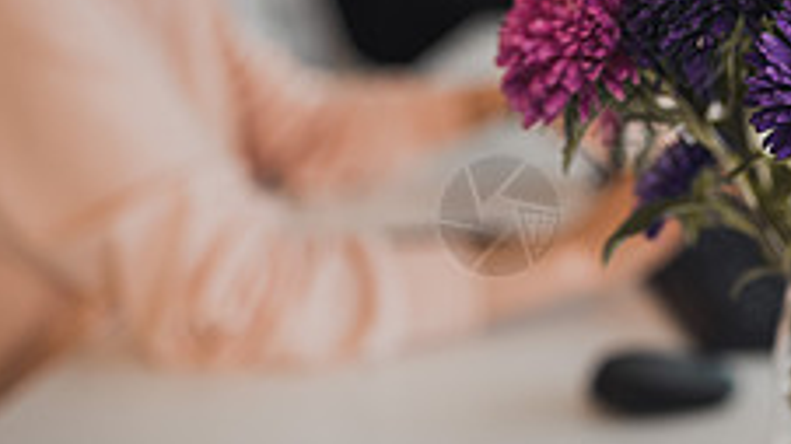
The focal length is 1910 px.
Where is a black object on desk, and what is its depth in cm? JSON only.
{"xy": [659, 382], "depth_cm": 119.4}
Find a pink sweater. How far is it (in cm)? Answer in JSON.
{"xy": [131, 187], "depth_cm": 127.7}
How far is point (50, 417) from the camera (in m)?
1.200
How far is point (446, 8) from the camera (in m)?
2.894
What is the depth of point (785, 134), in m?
0.801
